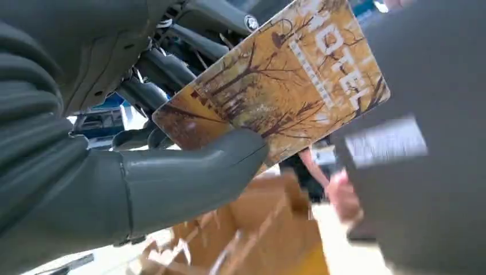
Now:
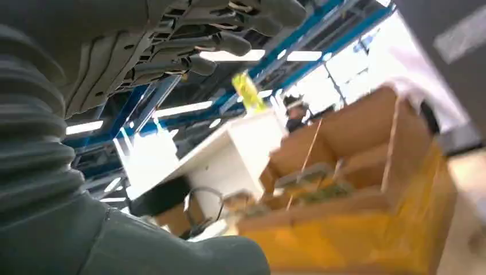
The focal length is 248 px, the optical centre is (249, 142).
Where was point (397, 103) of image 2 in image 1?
[280, 203]
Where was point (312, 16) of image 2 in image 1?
hidden
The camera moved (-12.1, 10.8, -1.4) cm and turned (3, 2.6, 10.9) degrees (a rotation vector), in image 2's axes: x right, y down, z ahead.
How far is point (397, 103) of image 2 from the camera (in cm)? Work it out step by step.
Match in image 1: (280, 203)
Lens distortion: small
With the camera's turn undone = (280, 203) rotated by (-3, -2.6, -10.9) degrees = (281, 210)
Disparity in x = 281 - 397 = -116 px
Pixels from centre = 281 - 249 = 32 px
Depth = (focal length * move right - pixels from centre * move ahead) / disparity = (248 * (-12.1) - 32 * (-1.4)) / (-116) = (-3000.8 - (-44.8)) / (-116) = -2956 / (-116) = 25.5 cm
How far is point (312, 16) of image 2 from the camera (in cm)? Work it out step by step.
Match in image 1: hidden, so can't triangulate
Depth by eye ≈ 349.0 cm
